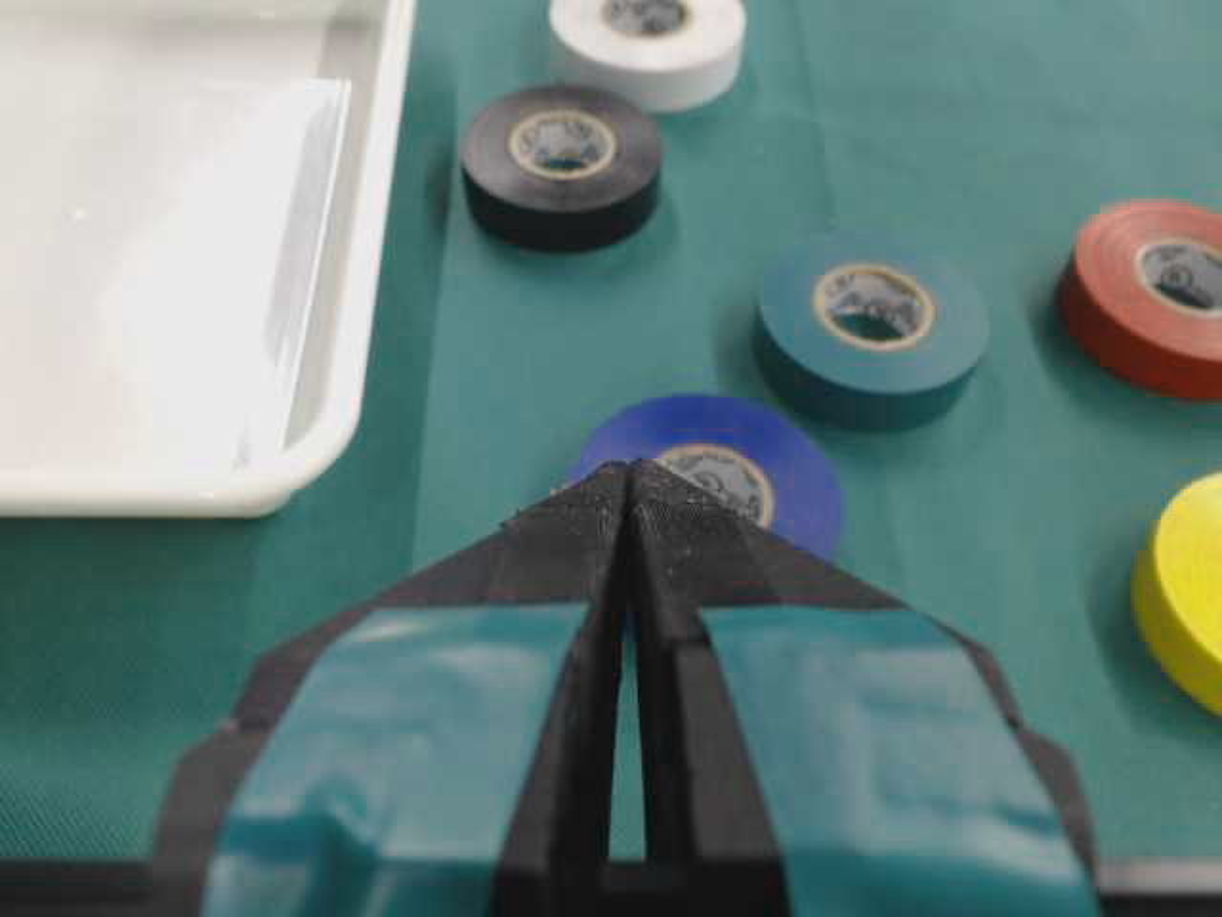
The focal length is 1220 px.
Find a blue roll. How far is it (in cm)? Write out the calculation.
Location: (783, 488)
Edges: (604, 424), (841, 494)
Apparent size = √((841 − 604)² + (494 − 424)²) = 247 px
Real size ≈ 6.7 cm
Depth = focal length × real size / apparent size = 1220 × 6.7 / 247 = 33.1 cm
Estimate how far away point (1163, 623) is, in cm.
30.8
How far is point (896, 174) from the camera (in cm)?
43.9
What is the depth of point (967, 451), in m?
0.35
